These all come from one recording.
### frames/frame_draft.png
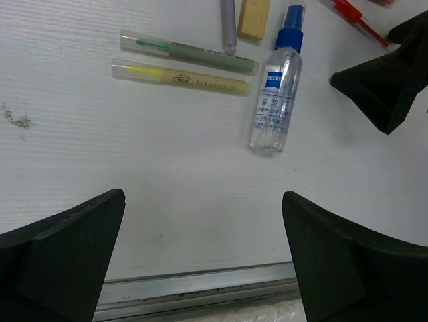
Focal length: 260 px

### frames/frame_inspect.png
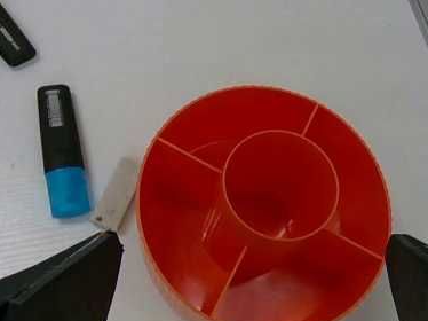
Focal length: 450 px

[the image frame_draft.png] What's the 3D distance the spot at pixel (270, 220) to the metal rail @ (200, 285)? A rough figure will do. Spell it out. one hundred millimetres
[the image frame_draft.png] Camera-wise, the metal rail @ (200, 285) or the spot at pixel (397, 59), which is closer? the spot at pixel (397, 59)
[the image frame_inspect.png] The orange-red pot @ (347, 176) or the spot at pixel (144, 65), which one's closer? the orange-red pot @ (347, 176)
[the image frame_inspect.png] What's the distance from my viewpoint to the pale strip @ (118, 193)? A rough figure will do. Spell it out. three hundred twenty-seven millimetres
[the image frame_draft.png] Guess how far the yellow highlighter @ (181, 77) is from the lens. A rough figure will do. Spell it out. two hundred fifteen millimetres
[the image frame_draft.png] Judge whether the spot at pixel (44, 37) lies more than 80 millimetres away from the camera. yes
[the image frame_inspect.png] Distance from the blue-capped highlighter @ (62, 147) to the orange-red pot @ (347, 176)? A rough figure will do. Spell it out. two hundred millimetres
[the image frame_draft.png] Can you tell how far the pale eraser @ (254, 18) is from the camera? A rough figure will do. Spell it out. two hundred twenty-one millimetres
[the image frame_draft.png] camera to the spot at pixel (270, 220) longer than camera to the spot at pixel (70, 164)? yes
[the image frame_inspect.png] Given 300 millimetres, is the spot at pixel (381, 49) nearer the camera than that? no
